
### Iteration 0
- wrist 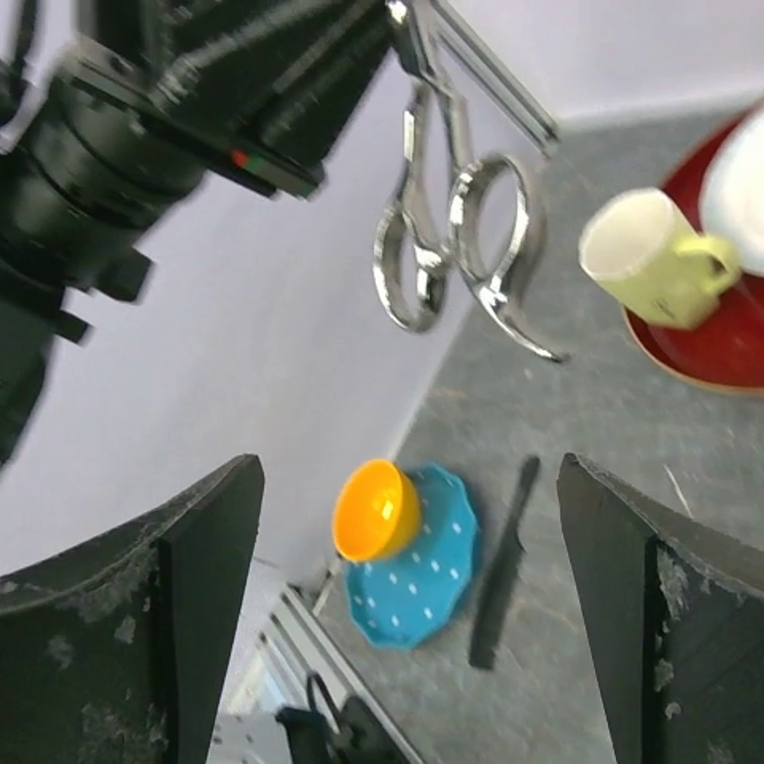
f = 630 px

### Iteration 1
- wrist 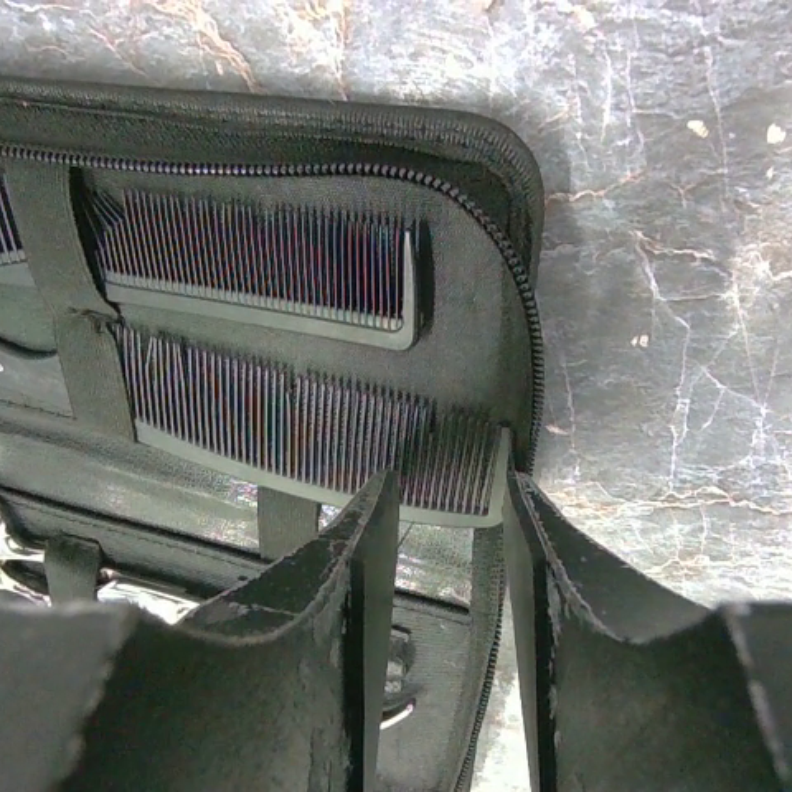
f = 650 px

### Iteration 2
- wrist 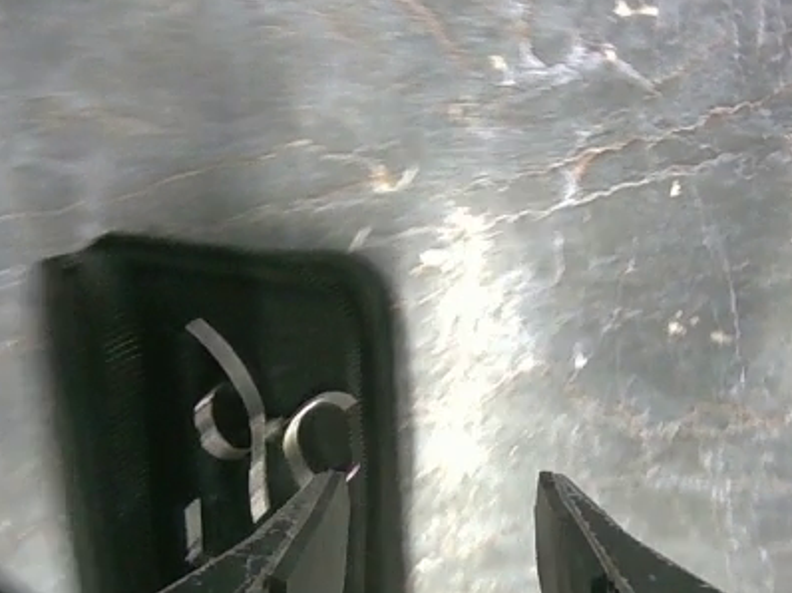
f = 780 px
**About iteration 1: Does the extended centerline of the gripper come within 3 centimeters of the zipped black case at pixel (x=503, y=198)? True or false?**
false


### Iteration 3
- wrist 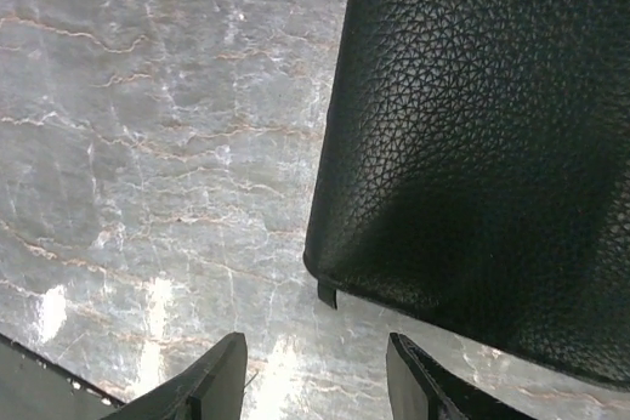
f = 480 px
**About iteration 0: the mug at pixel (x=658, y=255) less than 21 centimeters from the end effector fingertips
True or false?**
false

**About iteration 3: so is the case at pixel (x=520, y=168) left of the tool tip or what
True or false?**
false

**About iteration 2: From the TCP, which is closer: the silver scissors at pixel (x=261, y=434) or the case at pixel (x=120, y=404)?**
Between the case at pixel (x=120, y=404) and the silver scissors at pixel (x=261, y=434), the end-of-arm tool is nearest to the silver scissors.

